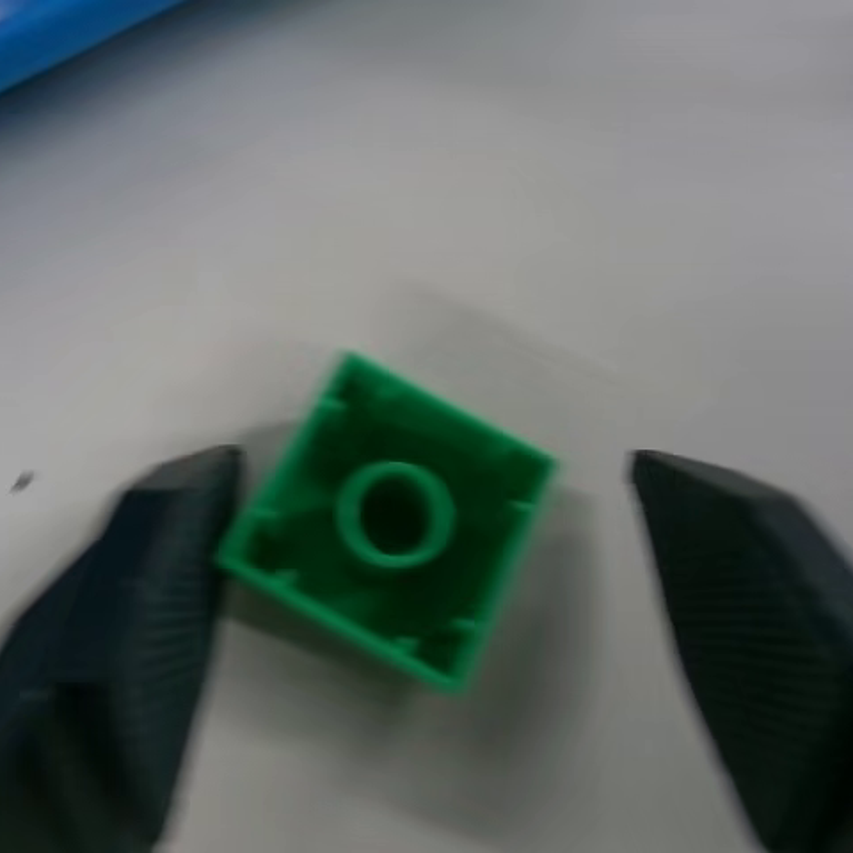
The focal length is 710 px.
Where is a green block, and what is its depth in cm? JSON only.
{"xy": [411, 480], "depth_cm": 9.1}
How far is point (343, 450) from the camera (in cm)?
10.1
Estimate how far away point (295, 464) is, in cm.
9.4
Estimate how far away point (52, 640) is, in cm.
6.5
